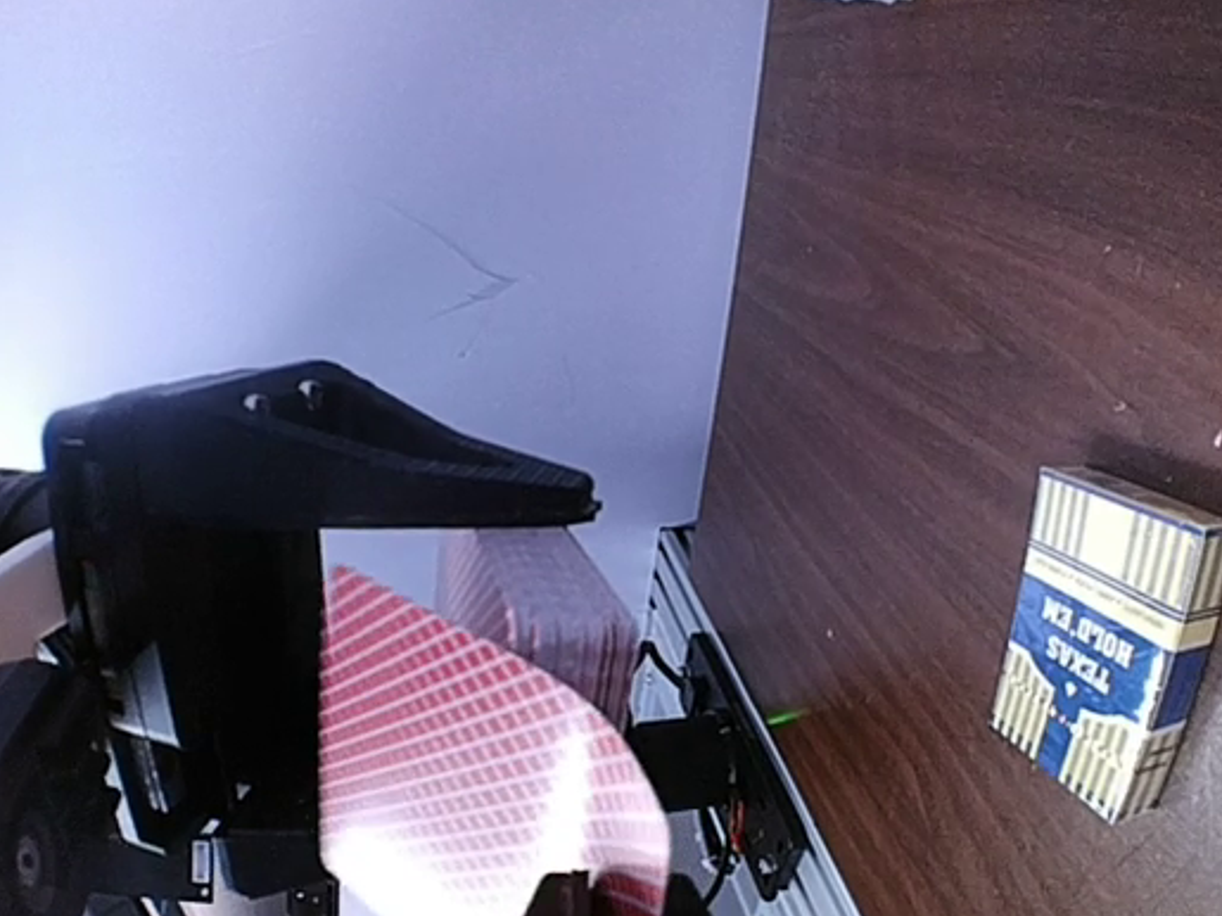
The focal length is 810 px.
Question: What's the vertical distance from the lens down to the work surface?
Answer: Roughly 20.2 cm.

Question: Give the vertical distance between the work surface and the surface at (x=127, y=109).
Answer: Roughly 41.0 cm.

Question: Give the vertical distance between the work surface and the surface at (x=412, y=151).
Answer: Roughly 21.0 cm.

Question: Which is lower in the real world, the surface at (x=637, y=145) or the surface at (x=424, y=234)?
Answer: The surface at (x=637, y=145).

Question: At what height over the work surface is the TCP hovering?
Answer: Roughly 18.0 cm.

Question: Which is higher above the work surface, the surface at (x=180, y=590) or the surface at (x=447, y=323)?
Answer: The surface at (x=180, y=590).

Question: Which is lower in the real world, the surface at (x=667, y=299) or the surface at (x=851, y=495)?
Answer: The surface at (x=851, y=495).

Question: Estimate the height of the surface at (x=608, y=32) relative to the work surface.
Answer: Roughly 8.8 cm.

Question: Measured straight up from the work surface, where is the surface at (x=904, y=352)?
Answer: Roughly 0.0 cm.

